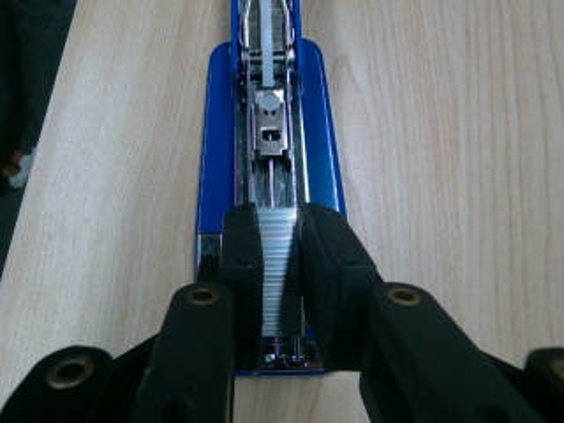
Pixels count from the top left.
From the viewpoint of this photo, the blue stapler seen at (217, 177) is 0.146 m away.
Depth comparison of the surface at (185, 316) and the surface at (226, 80): the farther is the surface at (226, 80).
Comparing the surface at (111, 339) with the surface at (365, 252), the nearer to the camera is the surface at (365, 252).
Of the surface at (517, 296) and the surface at (244, 293), the more distant from the viewpoint is the surface at (517, 296).
The camera sees the surface at (122, 298) at a depth of 0.142 m.
Between the blue stapler seen at (217, 177) and the surface at (244, 293), the distance is 0.078 m.
